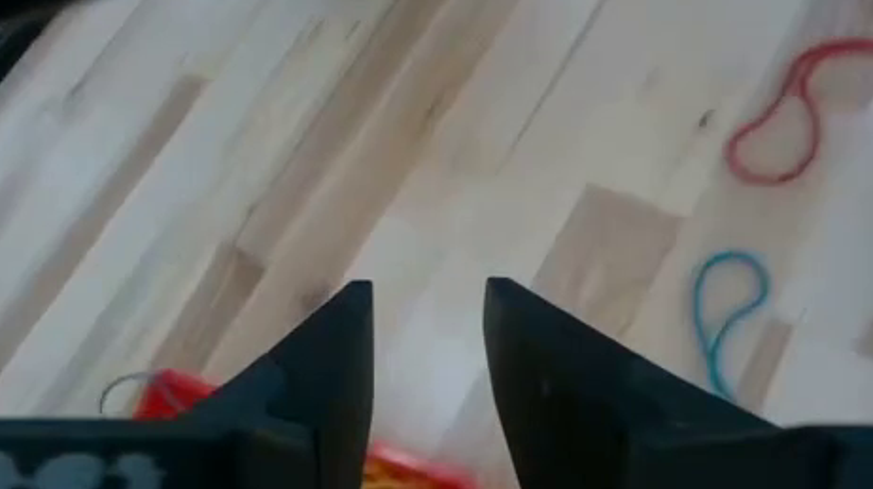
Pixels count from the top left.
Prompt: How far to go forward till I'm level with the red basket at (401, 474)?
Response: 101 mm

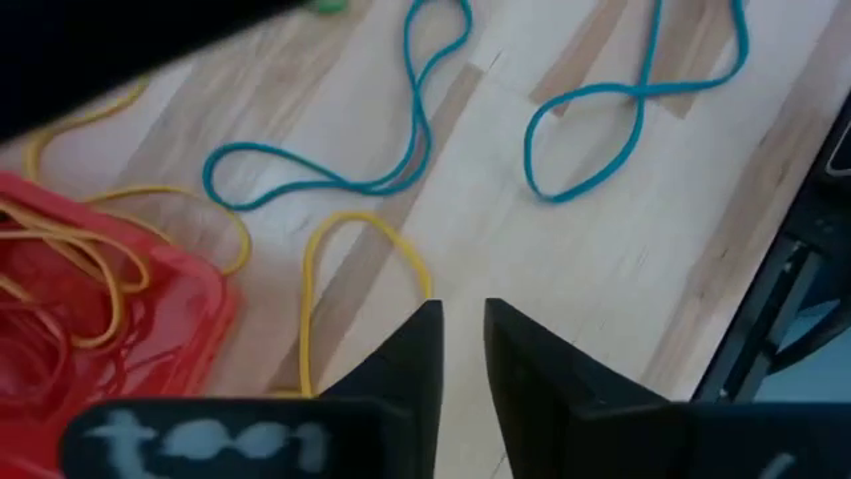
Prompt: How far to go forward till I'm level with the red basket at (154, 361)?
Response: 34 mm

